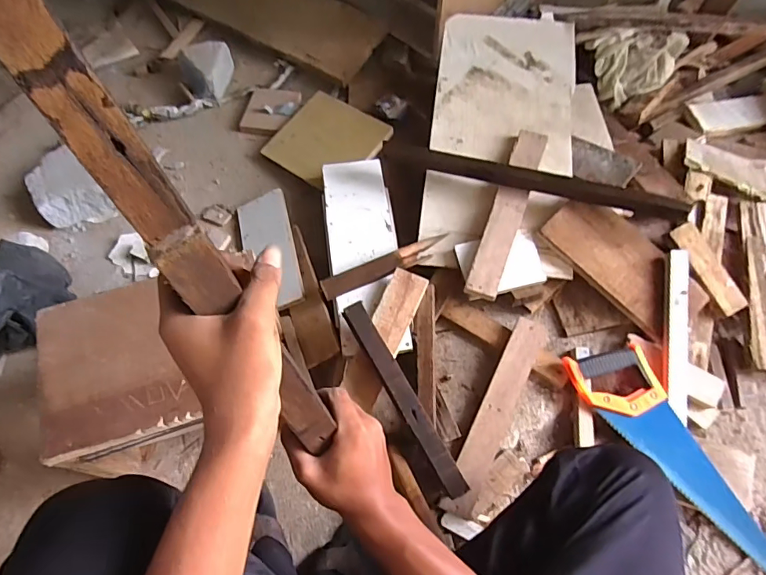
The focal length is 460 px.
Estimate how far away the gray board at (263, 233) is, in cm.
89.5
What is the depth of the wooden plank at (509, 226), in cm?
79.7
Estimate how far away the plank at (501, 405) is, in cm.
75.2
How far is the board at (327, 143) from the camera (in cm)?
98.1
